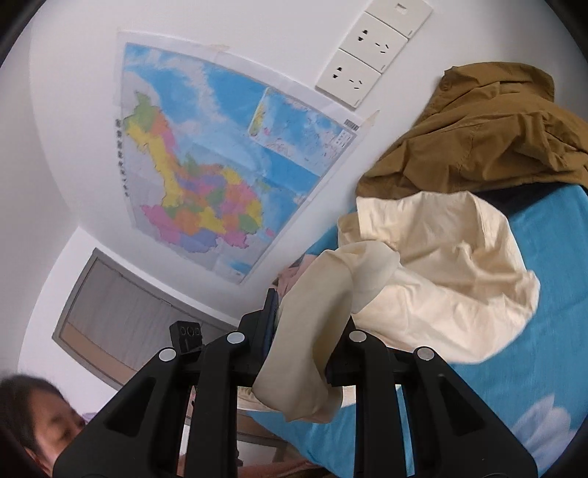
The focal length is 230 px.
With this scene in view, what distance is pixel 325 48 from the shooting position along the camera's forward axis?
0.286 meters

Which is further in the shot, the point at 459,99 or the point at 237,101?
the point at 237,101

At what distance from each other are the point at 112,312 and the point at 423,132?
1.951 meters

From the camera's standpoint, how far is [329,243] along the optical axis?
67.6 centimetres

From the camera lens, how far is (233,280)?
3.707ft

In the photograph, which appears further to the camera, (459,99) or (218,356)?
(459,99)

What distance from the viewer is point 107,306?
121.4 centimetres

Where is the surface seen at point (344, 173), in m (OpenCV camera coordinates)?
(0.122, -0.156, 0.517)

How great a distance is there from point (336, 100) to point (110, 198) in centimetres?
97.5

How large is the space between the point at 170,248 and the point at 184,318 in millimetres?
747

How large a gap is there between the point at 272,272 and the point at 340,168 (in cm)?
58.4

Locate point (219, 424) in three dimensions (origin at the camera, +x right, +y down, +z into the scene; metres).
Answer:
(-0.018, 0.046, 0.040)

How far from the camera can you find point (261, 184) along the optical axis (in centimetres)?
58.8

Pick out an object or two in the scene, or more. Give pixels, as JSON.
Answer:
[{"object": "brown garment", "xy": [478, 140]}]

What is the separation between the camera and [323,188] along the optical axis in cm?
56.6

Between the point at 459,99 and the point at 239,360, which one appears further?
the point at 459,99

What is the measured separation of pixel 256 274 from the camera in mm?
1013

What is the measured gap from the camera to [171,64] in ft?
1.051
